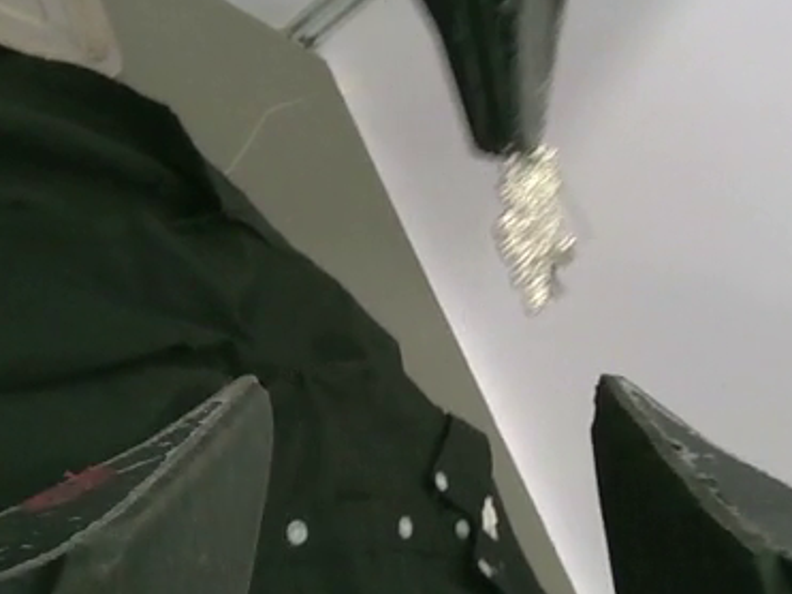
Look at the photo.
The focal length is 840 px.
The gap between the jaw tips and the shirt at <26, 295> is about 285 millimetres.
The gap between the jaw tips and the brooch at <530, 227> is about 57 millimetres.
